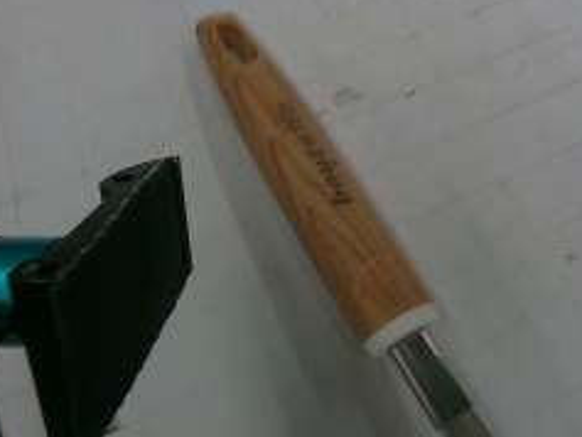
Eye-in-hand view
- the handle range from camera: 126 mm.
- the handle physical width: 20 mm.
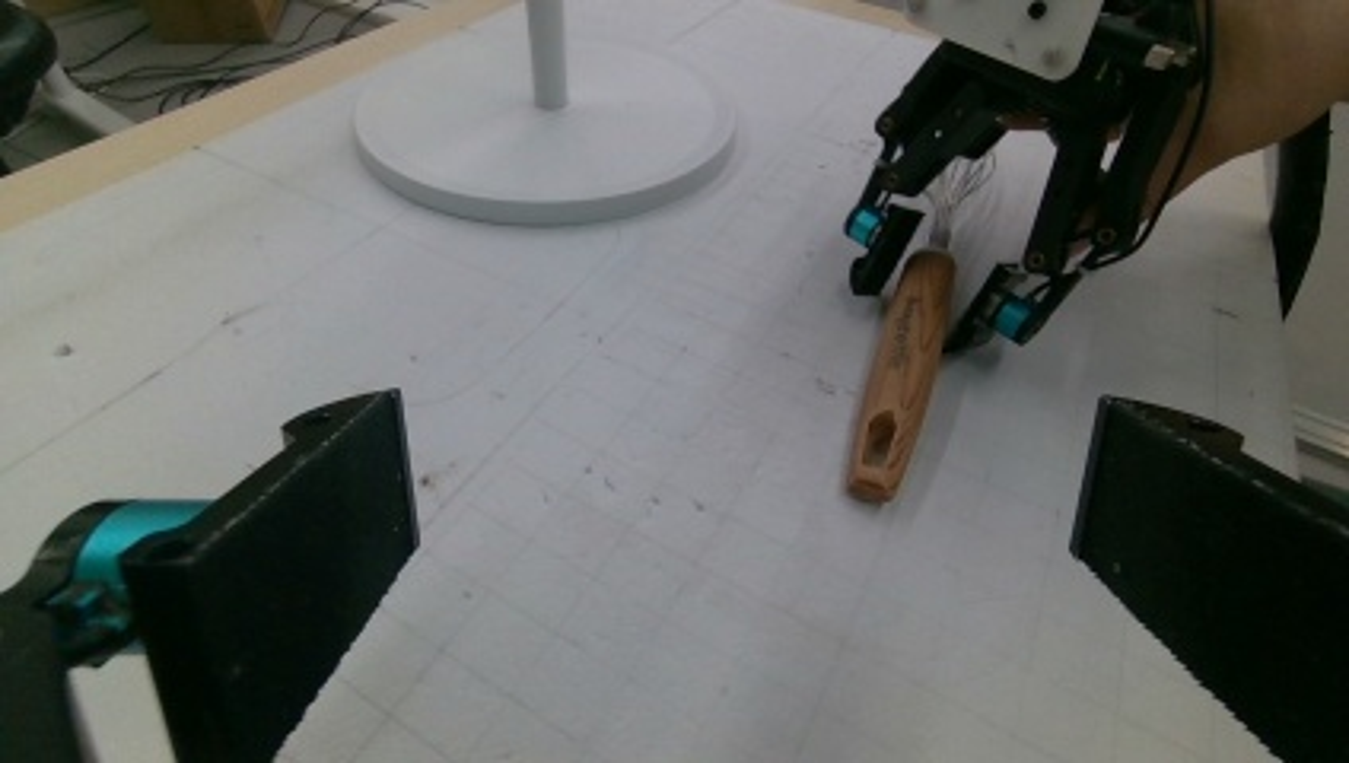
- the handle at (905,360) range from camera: 249 mm.
